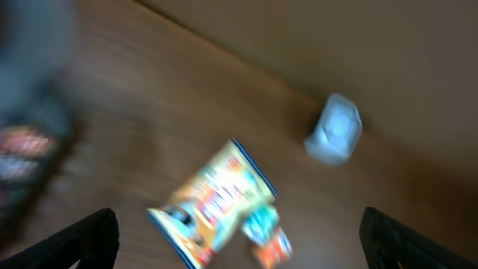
Input: To move the view from the packet located at <216, 198> over to the scanner located at <334, 128>, should the frame pan right or left?
Output: Right
Input: If this photo were rotated 90 degrees counterclockwise, would the packet located at <216, 198> end up above or below the scanner located at <334, 128>?
Output: Below
